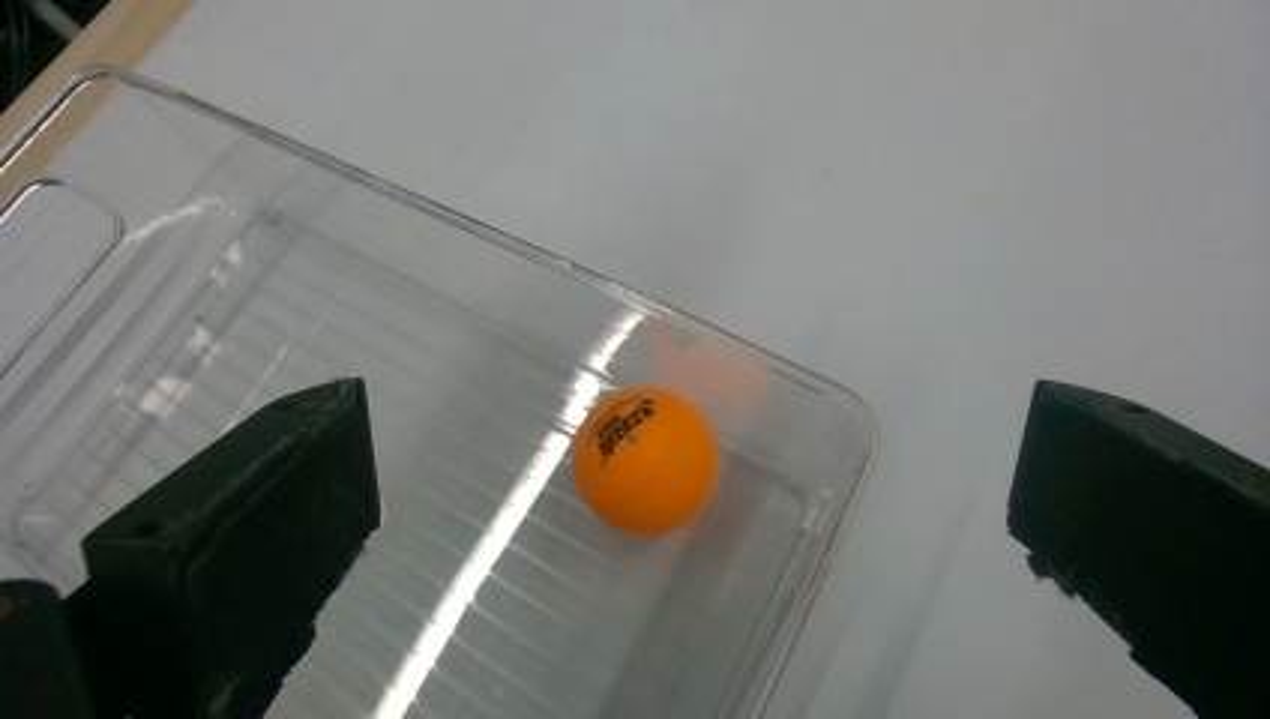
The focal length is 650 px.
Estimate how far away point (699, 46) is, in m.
0.271
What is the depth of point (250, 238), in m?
0.271
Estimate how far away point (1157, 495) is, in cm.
6.3
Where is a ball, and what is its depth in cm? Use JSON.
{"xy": [645, 459], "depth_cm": 16.5}
